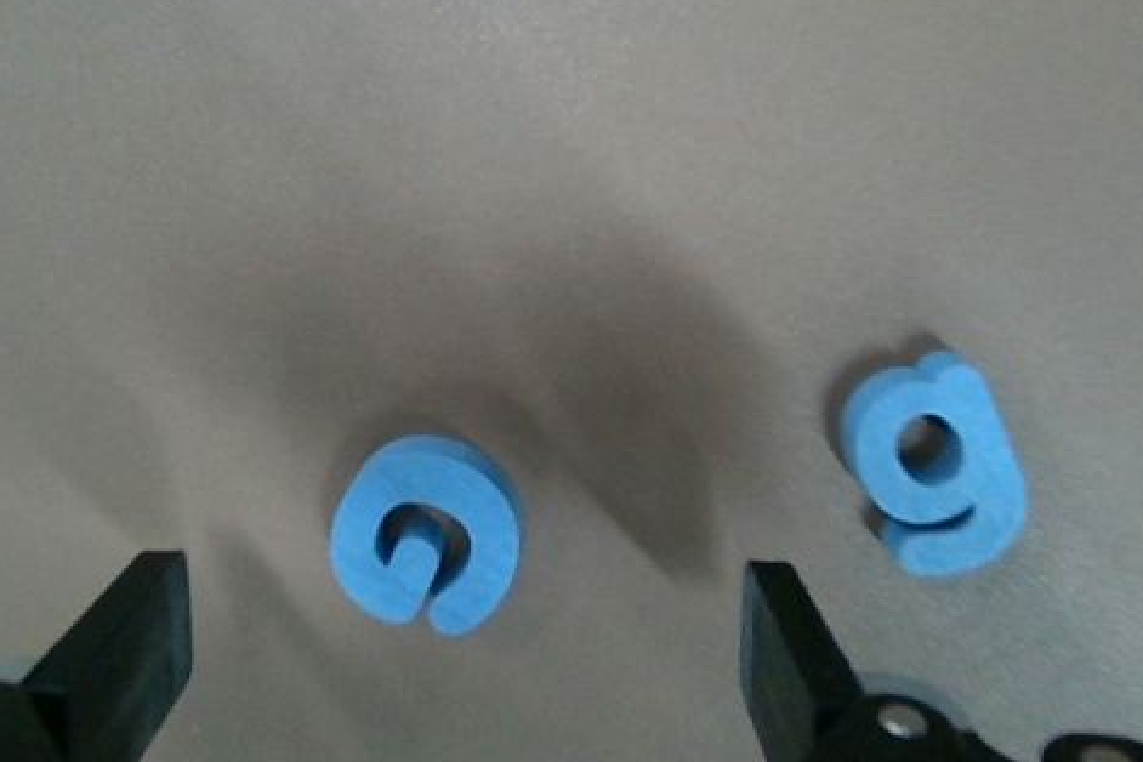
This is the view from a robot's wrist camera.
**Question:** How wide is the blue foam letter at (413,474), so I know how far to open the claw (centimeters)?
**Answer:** ~3.1cm

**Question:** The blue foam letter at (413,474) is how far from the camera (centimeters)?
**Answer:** ~15.6cm

